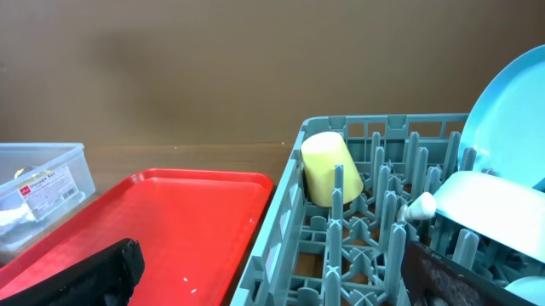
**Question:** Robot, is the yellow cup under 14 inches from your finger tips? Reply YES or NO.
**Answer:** YES.

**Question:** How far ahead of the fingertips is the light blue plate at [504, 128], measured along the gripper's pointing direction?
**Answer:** 10.4 inches.

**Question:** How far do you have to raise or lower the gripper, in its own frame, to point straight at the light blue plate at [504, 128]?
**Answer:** Down: 1.9 inches.

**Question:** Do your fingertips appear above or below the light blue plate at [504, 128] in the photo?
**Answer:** Below.

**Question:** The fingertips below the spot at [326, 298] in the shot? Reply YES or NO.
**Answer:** NO.

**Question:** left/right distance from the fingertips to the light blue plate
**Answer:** Right: 11.9 inches.

